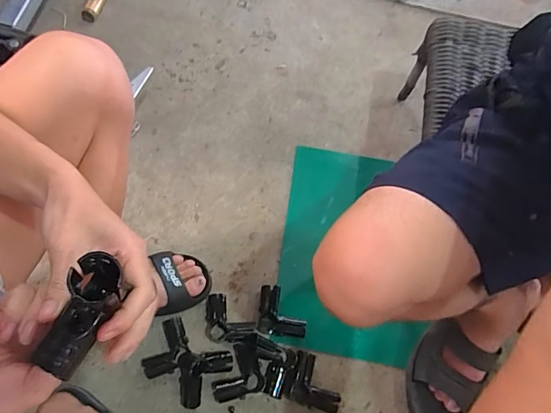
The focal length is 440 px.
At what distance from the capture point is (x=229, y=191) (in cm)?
87.4

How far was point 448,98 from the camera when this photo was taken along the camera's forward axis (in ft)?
2.510

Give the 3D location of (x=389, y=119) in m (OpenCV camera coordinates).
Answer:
(0.236, -0.185, 0.995)

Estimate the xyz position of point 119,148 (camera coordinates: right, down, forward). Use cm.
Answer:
(-19.7, -7.2, 53.2)

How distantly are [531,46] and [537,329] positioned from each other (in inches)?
17.69

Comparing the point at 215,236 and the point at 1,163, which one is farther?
the point at 215,236

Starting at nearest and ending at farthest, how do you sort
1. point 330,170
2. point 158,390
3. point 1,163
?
point 1,163 → point 158,390 → point 330,170

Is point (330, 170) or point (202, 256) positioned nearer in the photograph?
point (202, 256)

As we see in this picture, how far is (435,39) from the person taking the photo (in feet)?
2.707

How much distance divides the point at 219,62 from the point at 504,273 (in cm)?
71.0

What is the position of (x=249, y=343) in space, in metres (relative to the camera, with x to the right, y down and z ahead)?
(-0.047, 0.233, 0.732)

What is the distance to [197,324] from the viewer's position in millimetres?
745

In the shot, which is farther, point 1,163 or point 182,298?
point 182,298

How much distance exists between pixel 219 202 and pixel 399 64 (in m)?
0.529

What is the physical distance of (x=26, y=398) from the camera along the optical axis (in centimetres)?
29.2

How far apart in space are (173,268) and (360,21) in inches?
29.35

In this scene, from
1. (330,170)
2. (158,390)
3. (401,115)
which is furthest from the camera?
(401,115)

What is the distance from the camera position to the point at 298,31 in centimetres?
105.4

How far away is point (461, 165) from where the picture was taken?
50.8 cm

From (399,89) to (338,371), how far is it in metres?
0.620

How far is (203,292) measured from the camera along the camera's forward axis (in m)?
0.751

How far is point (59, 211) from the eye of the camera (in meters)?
0.327

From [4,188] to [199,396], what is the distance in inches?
18.41
